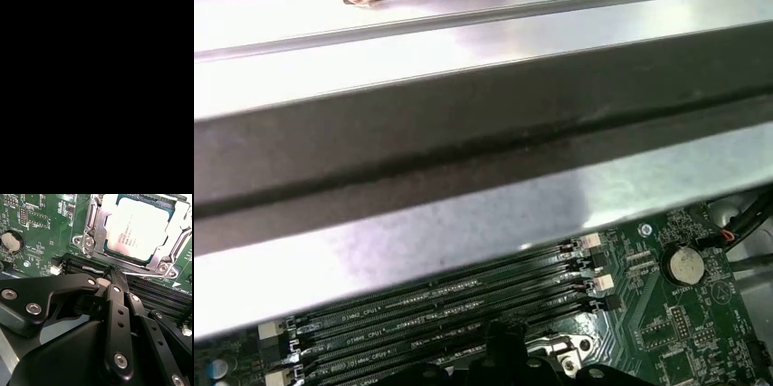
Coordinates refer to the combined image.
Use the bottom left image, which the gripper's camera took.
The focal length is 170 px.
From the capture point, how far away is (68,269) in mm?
175

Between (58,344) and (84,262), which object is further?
(84,262)

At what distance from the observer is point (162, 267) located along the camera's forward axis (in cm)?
15.0

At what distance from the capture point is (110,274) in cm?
14.8

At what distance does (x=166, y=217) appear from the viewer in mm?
123

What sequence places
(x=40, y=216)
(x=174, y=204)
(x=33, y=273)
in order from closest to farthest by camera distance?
(x=174, y=204) < (x=40, y=216) < (x=33, y=273)

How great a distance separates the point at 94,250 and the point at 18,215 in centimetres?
8.0

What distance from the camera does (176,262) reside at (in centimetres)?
14.9

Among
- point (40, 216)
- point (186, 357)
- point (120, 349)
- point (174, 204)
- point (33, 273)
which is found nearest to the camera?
point (120, 349)

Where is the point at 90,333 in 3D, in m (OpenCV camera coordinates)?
(-0.003, 0.021, 0.082)

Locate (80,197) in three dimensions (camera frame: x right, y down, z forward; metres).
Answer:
(-0.013, -0.075, 0.137)

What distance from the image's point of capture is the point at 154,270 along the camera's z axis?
0.15 metres

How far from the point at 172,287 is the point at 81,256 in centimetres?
9.5

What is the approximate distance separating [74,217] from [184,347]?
0.13 metres

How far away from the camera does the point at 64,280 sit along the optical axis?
0.338 feet

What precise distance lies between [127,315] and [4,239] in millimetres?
151

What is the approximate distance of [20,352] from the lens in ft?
0.22

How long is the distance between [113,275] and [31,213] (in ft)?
0.31

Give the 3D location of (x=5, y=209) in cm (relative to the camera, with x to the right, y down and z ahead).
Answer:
(-8.5, -7.6, 16.1)

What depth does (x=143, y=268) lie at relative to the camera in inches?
6.12

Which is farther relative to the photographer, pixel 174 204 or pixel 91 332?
pixel 174 204

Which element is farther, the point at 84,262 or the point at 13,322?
the point at 84,262

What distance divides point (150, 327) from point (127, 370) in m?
0.04
